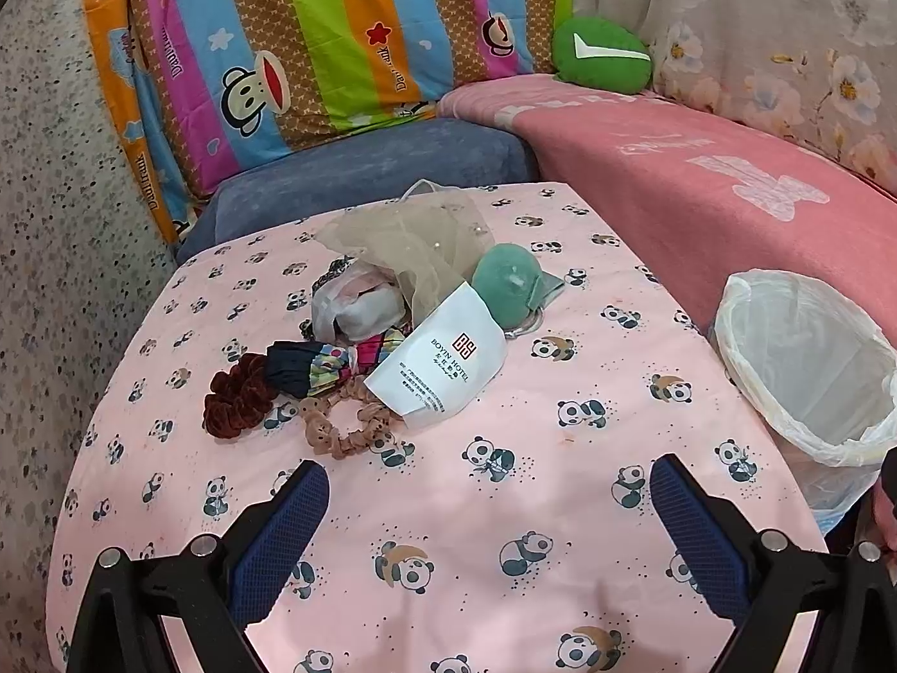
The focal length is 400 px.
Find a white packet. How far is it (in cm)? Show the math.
Pixel: (444, 370)
Edge pixels: (413, 330), (477, 394)
Apparent size = √((477 - 413)² + (394 - 330)²) = 91 px
Real size ≈ 6.6 cm
Distance = focal length · real size / apparent size = 400 · 6.6 / 91 = 29.0 cm
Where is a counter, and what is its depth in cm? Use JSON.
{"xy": [421, 569], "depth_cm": 20.2}
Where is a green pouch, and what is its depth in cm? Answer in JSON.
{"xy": [508, 286], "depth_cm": 32.2}
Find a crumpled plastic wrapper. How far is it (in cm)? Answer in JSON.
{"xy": [357, 305], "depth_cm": 29.8}
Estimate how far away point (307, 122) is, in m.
0.857
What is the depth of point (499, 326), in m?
0.332
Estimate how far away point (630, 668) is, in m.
0.149
